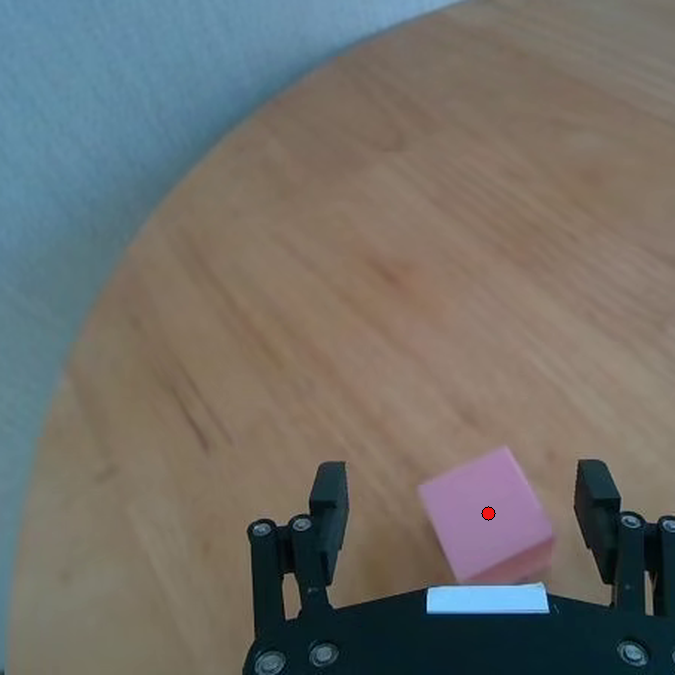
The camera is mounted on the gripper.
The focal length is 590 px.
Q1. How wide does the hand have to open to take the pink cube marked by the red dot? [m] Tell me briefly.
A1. About 0.030 m across.

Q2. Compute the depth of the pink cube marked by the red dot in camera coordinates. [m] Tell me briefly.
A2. Roughly 0.165 m from the viewpoint.

